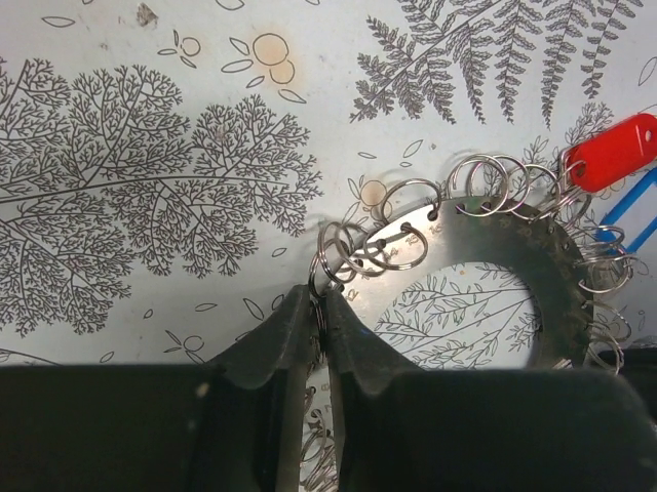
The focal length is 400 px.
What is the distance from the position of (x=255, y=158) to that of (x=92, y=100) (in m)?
0.051

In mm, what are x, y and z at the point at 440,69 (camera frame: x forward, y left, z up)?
(143, -43, 65)

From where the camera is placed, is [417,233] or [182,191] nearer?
[182,191]

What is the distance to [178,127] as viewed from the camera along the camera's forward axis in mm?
127

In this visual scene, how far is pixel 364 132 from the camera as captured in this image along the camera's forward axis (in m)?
0.143

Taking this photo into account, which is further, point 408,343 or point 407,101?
point 408,343

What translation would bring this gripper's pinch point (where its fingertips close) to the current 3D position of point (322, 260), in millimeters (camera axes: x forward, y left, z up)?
(2, -2, 14)

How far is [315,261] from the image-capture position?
0.494ft

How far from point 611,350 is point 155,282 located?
219mm

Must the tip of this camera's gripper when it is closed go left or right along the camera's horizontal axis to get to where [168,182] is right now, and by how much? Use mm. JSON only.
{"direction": "left", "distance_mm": 48}

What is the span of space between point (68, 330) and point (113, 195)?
0.049m

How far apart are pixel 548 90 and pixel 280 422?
0.520ft

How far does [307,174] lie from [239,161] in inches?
0.93

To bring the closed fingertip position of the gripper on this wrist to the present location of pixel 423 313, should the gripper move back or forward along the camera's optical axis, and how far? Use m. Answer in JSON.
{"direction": "forward", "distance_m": 0.019}

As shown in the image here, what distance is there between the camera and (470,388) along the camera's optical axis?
0.033 metres

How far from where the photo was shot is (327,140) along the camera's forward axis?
0.460 ft

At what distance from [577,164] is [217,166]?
0.145 metres

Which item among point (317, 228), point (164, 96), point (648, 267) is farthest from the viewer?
point (648, 267)

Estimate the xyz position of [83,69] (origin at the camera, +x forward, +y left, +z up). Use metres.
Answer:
(0.117, 0.070, 0.053)

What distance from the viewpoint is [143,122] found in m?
0.125

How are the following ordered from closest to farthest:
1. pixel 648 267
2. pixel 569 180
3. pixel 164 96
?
1. pixel 164 96
2. pixel 569 180
3. pixel 648 267

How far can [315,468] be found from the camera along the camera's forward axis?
0.178 m

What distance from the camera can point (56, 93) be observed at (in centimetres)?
11.7

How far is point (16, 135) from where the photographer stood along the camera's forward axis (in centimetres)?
11.7

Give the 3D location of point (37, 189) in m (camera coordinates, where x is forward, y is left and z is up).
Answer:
(0.122, 0.087, 0.019)

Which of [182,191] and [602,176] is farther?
[602,176]

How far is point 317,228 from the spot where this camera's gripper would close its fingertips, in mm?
26
